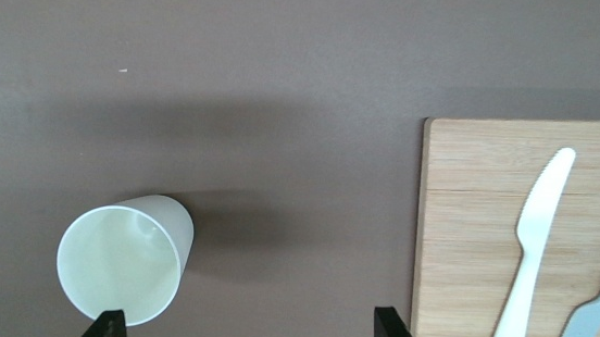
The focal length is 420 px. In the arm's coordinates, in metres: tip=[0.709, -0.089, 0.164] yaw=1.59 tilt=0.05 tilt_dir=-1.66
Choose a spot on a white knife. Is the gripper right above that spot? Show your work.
White knife: at (532, 245)
Spot straight below the gripper: (271, 216)
Offset right in the image ≈ 0.193 m
Offset up in the image ≈ -0.020 m
Image right, in the arm's axes = (cos(yaw), sin(yaw)) = (cos(1.59), sin(1.59)) = (-0.019, 1.000)
Image up, in the arm's axes = (-sin(yaw), cos(yaw)) = (-1.000, -0.019)
Move = offset right · image right + offset up · image up = 0.193 · (-0.019, 1.000) + (-0.020) · (-1.000, -0.019) = (0.016, 0.193) m
Goal = tip + move = (0.709, -0.089) + (0.016, 0.193) = (0.725, 0.104) m
Length of the move = √(0.016² + 0.193²) = 0.194 m
Lined up (within 0.02 m)? 0.194 ≥ 0.02, so no
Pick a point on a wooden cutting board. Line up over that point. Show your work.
Wooden cutting board: at (480, 226)
Spot straight below the gripper: (271, 216)
Offset right in the image ≈ 0.156 m
Offset up in the image ≈ -0.006 m
Image right, in the arm's axes = (cos(yaw), sin(yaw)) = (cos(1.59), sin(1.59)) = (-0.019, 1.000)
Image up, in the arm's axes = (-sin(yaw), cos(yaw)) = (-1.000, -0.019)
Move = offset right · image right + offset up · image up = 0.156 · (-0.019, 1.000) + (-0.006) · (-1.000, -0.019) = (0.003, 0.156) m
Goal = tip + move = (0.709, -0.089) + (0.003, 0.156) = (0.712, 0.067) m
Length of the move = √(0.003² + 0.156²) = 0.156 m
Lined up before the move (within 0.02 m)? 0.156 ≥ 0.02, so no
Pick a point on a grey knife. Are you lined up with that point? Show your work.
Grey knife: at (594, 332)
Spot straight below the gripper: (271, 216)
Offset right in the image ≈ 0.243 m
Offset up in the image ≈ -0.088 m
Image right, in the arm's axes = (cos(yaw), sin(yaw)) = (cos(1.59), sin(1.59)) = (-0.019, 1.000)
Image up, in the arm's axes = (-sin(yaw), cos(yaw)) = (-1.000, -0.019)
Move = offset right · image right + offset up · image up = 0.243 · (-0.019, 1.000) + (-0.088) · (-1.000, -0.019) = (0.083, 0.245) m
Goal = tip + move = (0.709, -0.089) + (0.083, 0.245) = (0.792, 0.156) m
Length of the move = √(0.083² + 0.245²) = 0.259 m
Lined up (within 0.02 m)? 0.259 ≥ 0.02, so no
